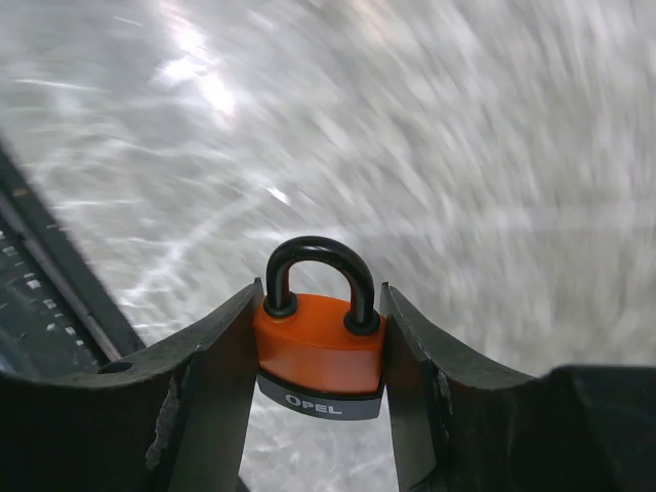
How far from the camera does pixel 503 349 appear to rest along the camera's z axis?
26.0 centimetres

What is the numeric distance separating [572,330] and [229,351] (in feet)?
0.772

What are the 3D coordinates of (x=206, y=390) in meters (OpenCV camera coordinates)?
(-0.027, 0.030, 0.083)

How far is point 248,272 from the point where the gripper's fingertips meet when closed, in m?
0.115

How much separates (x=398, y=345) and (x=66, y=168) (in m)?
0.236

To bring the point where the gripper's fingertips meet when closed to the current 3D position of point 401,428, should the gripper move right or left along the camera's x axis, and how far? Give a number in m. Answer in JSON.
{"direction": "right", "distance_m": 0.021}

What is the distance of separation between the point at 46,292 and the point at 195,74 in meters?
0.177

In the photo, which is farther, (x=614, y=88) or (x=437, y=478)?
(x=614, y=88)

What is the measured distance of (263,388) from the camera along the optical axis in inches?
5.34

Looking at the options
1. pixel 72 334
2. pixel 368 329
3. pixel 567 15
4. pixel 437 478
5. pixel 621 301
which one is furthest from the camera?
pixel 72 334

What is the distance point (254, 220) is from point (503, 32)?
16.9 cm

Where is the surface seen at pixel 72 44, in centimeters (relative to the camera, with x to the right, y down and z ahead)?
(-14.3, -10.9, 21.7)

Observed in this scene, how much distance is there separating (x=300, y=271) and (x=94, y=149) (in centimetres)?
14.1

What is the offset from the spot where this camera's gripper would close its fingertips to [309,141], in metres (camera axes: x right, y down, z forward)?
(-0.009, -0.076, 0.077)

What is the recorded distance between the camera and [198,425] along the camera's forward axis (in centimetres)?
7.9

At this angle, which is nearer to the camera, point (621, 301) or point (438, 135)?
point (438, 135)

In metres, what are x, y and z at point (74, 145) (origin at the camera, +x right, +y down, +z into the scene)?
(-0.153, -0.058, 0.234)

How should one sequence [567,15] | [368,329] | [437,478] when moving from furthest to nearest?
[567,15]
[368,329]
[437,478]

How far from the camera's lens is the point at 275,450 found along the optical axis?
29.6 centimetres

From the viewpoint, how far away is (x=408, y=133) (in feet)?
0.729

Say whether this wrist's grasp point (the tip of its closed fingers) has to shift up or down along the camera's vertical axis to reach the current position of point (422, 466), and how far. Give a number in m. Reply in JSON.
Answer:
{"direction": "down", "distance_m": 0.022}

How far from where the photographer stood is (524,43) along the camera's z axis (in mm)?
205

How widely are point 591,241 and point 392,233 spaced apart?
0.117 metres

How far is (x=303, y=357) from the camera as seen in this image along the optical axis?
0.121 meters

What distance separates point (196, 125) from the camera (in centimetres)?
22.7

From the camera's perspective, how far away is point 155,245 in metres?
0.251

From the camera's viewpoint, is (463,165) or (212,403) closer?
(212,403)
